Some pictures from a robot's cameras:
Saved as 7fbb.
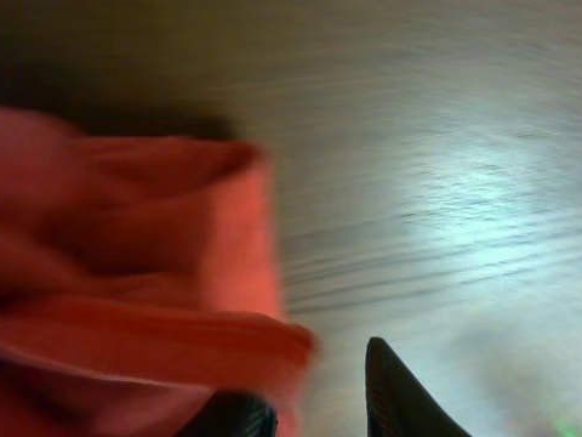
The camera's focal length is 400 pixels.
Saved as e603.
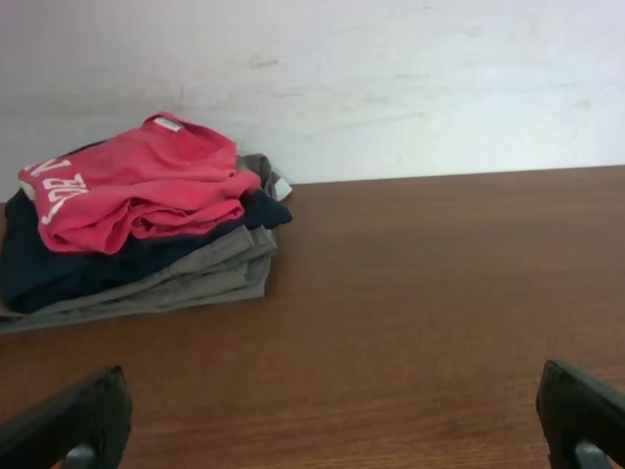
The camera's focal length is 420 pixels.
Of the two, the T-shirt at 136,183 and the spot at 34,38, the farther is the spot at 34,38.
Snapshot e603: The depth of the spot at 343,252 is 461 millimeters.
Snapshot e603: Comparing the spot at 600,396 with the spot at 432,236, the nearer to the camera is the spot at 600,396.
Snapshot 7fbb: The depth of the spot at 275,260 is 166 millimeters.
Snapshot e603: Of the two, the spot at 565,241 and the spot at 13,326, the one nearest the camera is the spot at 13,326.
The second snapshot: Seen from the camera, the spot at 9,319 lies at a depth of 377 millimeters.
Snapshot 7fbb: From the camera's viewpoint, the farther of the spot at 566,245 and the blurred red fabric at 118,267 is the spot at 566,245.
